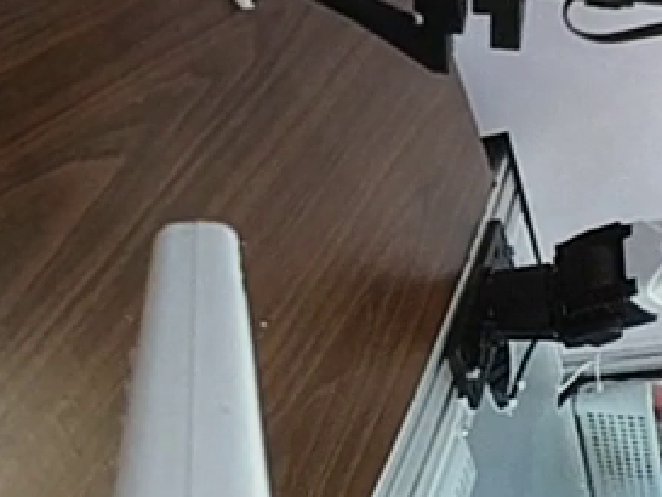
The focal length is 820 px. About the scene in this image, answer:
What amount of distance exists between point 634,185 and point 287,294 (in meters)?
0.547

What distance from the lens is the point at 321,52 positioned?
50.9 centimetres

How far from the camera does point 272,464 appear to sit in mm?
403

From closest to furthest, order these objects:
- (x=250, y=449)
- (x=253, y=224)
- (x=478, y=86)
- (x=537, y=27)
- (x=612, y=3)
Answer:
1. (x=250, y=449)
2. (x=612, y=3)
3. (x=253, y=224)
4. (x=537, y=27)
5. (x=478, y=86)

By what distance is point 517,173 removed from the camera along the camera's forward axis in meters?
0.884

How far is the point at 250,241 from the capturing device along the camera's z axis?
0.408 meters

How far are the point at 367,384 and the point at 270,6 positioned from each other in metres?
0.236

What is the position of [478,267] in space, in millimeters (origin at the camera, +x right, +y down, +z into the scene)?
(130, 18, 712)

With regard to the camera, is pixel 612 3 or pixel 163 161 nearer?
pixel 612 3

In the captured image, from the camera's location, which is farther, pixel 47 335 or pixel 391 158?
pixel 391 158

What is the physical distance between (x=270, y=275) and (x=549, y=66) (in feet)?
1.614

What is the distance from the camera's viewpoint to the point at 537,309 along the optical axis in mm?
667

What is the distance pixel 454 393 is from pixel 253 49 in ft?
1.098

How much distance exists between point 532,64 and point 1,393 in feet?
2.210

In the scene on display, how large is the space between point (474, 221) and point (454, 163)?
58mm

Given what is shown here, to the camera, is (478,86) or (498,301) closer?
(498,301)

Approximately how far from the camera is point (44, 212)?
0.287 meters

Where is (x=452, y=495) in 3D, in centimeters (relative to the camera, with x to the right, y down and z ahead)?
(9.6, 18.9, 60.8)

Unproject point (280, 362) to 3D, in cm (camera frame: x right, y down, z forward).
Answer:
(-2.5, 5.9, 41.9)

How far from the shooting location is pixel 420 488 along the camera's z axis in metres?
0.561

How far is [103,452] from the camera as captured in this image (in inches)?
11.78

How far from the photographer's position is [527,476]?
801 mm

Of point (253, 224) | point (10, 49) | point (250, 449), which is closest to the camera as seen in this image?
point (250, 449)
